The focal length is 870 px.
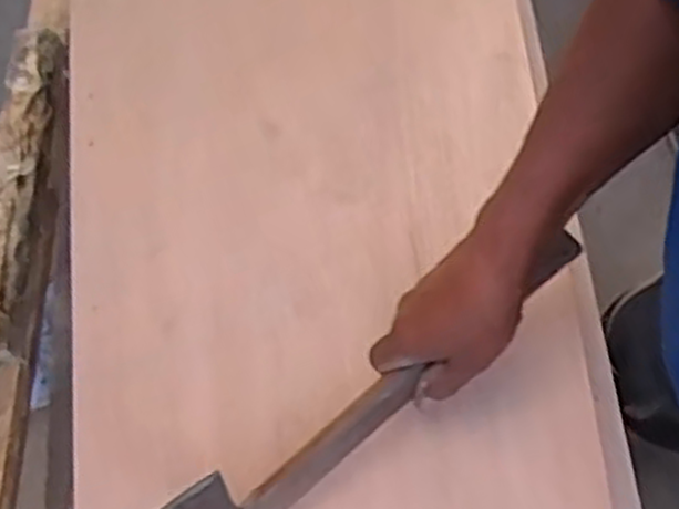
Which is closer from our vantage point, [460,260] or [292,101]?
[460,260]

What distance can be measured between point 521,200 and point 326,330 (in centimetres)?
21.5

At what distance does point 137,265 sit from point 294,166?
6.06 inches

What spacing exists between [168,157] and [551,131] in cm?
35.5

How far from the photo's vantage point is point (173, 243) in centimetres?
72.7

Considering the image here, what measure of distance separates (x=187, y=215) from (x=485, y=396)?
28.5cm

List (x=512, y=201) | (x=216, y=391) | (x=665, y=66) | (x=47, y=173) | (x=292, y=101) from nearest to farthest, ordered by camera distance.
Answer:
(x=665, y=66)
(x=512, y=201)
(x=216, y=391)
(x=292, y=101)
(x=47, y=173)

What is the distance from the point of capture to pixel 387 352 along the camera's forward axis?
2.009 ft

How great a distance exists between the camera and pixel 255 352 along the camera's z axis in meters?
0.684

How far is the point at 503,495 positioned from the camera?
640mm

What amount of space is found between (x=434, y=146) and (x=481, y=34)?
109mm

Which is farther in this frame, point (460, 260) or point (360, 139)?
point (360, 139)

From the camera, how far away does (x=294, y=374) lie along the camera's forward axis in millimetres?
666

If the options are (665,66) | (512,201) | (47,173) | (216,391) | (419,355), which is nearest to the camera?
(665,66)

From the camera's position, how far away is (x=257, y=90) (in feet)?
2.479

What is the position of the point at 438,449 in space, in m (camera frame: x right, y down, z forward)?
(0.073, 0.145, 0.644)

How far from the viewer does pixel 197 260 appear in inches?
28.28

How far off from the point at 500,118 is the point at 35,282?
0.540m

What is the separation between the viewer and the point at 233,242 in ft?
2.341

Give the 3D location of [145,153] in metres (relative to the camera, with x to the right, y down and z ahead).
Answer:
(-0.166, -0.087, 0.749)

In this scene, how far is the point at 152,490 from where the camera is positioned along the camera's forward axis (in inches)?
25.64

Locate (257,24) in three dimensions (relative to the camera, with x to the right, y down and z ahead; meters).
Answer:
(-0.073, -0.205, 0.783)

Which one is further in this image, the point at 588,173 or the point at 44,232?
the point at 44,232
